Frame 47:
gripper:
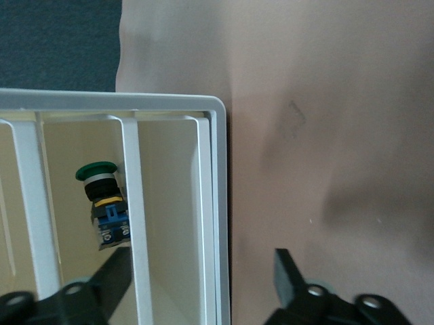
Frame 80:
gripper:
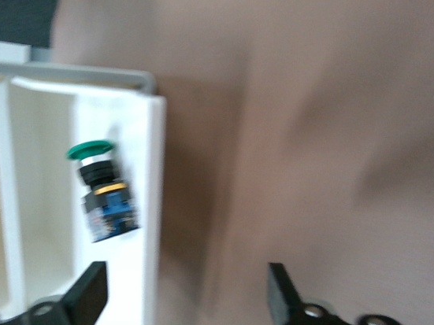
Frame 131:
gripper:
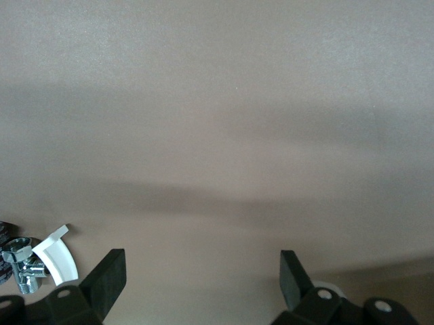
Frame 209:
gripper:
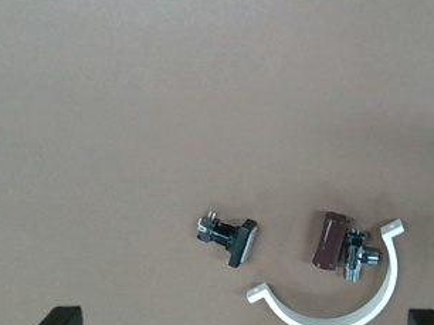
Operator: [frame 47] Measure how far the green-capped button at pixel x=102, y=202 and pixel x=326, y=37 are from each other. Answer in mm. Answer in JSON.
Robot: {"answer_mm": 219}
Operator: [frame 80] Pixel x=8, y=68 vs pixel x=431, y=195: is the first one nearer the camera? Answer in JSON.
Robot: {"answer": false}
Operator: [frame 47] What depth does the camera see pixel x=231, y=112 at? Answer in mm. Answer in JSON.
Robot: {"answer_mm": 244}
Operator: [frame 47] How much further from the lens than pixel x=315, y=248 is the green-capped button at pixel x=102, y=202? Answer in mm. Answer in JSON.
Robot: {"answer_mm": 60}
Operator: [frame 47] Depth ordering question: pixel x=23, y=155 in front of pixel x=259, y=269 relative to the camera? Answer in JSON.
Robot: {"answer": true}
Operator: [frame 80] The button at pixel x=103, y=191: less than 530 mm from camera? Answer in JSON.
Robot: {"answer": true}
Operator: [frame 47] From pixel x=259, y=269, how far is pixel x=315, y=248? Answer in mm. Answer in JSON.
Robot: {"answer_mm": 70}
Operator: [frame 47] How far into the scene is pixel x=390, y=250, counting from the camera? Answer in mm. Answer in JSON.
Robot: {"answer_mm": 137}
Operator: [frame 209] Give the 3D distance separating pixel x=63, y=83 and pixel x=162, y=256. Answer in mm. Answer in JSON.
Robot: {"answer_mm": 232}
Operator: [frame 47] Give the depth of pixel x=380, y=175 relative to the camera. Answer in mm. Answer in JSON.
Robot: {"answer_mm": 138}
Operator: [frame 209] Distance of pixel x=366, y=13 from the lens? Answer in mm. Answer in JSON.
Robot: {"answer_mm": 576}
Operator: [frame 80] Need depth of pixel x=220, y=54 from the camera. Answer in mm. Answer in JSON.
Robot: {"answer_mm": 274}
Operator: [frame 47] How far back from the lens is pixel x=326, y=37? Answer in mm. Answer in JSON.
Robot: {"answer_mm": 157}
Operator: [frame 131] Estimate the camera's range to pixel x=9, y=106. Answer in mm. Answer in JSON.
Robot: {"answer_mm": 229}
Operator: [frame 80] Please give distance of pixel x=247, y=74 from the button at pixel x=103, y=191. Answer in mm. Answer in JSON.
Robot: {"answer_mm": 153}
